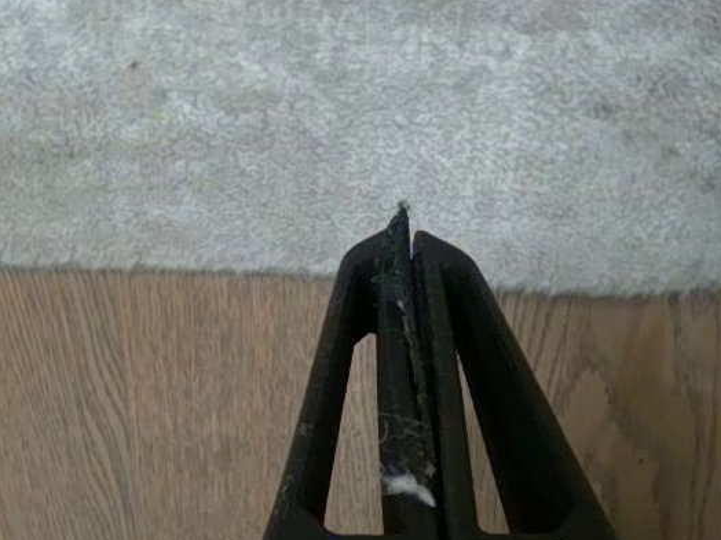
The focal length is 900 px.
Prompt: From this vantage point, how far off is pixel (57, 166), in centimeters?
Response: roughly 46.1 centimeters

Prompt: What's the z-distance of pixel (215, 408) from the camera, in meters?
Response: roughly 0.524 meters

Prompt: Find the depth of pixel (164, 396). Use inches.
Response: roughly 20.5 inches

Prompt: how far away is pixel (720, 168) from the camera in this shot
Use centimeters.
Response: roughly 44.4 centimeters

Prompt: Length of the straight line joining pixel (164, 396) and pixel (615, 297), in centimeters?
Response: roughly 26.4 centimeters

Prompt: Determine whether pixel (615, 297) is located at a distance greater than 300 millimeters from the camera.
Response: yes

